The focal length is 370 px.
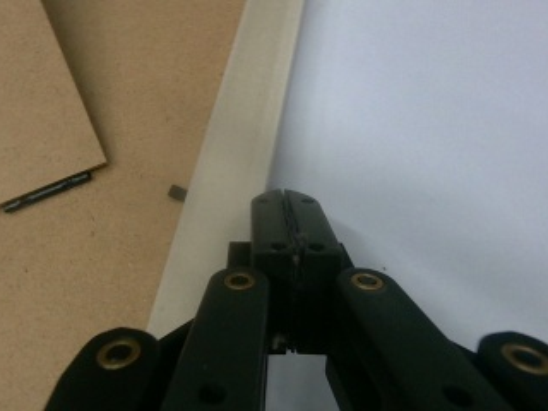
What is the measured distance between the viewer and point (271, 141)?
0.440ft

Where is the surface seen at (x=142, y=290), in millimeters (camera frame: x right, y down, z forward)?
(-37, 24, 102)

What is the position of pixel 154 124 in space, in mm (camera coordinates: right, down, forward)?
(-47, -32, 142)

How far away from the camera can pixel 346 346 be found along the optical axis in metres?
0.070

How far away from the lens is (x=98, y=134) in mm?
138

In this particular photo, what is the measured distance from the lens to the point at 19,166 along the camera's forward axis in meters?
0.123

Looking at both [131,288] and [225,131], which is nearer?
[131,288]

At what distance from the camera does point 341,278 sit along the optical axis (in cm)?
7.4

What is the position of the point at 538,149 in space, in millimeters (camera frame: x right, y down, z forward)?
(97, -21, 144)

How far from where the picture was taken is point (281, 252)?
0.250ft

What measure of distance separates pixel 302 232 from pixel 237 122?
0.236 feet

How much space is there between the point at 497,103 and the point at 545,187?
0.038 meters

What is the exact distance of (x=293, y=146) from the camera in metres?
0.131

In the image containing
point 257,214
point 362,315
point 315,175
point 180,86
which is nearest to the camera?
point 362,315

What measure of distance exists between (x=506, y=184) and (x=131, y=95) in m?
0.146

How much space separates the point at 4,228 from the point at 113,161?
0.136ft

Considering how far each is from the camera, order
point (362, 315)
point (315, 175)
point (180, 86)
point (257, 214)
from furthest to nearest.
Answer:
1. point (180, 86)
2. point (315, 175)
3. point (257, 214)
4. point (362, 315)

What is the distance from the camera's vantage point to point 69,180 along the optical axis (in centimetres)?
12.2

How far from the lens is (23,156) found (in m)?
0.129

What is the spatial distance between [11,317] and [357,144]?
12.5 centimetres

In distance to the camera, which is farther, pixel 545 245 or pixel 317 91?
pixel 317 91

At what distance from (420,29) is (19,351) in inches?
7.60
